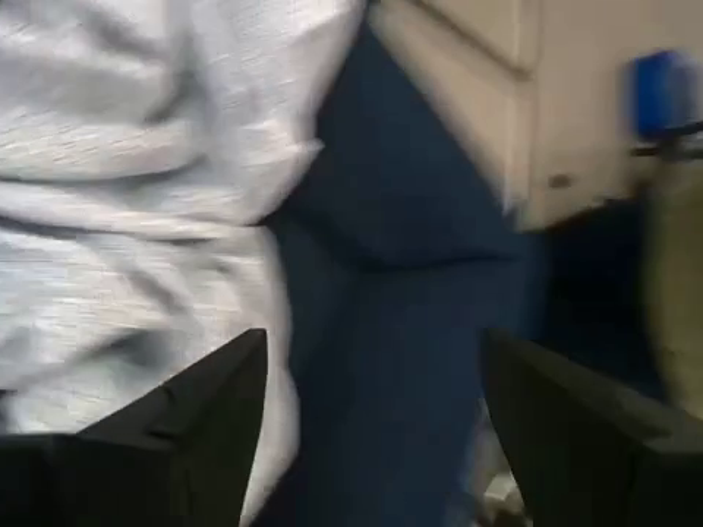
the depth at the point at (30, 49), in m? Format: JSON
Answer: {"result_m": 0.159}
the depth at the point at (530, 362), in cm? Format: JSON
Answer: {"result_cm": 8.5}
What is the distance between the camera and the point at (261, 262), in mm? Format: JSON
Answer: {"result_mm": 223}
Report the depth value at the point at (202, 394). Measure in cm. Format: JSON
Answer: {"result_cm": 7.1}
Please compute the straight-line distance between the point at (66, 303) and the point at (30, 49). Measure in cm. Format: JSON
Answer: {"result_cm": 8.9}
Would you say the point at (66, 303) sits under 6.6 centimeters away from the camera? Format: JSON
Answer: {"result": false}
